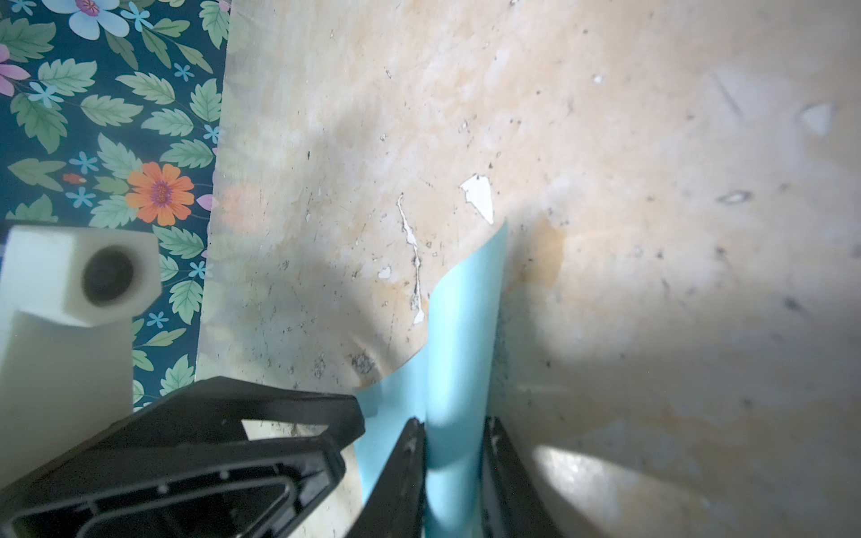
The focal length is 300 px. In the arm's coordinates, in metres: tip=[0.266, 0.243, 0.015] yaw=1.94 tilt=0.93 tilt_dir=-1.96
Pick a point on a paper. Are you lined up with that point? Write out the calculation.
Paper: pixel (437, 387)
Going straight down, the gripper lands at: (467, 424)
Gap right in the image: about 0.007 m, ignoring height (the point only appears left of the landing spot because of the viewpoint)
Gap up in the image: about 0.016 m
Image right, in the arm's axes = (cos(yaw), sin(yaw)) = (cos(1.94), sin(1.94)) = (-0.361, 0.933)
Image up, in the arm's axes = (-sin(yaw), cos(yaw)) = (-0.933, -0.361)
Move = gap right * image right + gap up * image up = 0.007 * (-0.361, 0.933) + 0.016 * (-0.933, -0.361) = (-0.017, 0.001) m
New position = tip + move = (0.266, 0.243) + (-0.017, 0.001) = (0.249, 0.244) m
Length of the move = sqrt((-0.017)^2 + 0.001^2) = 0.017 m
Lined up (within 0.02 m)? 0.017 < 0.02, so yes
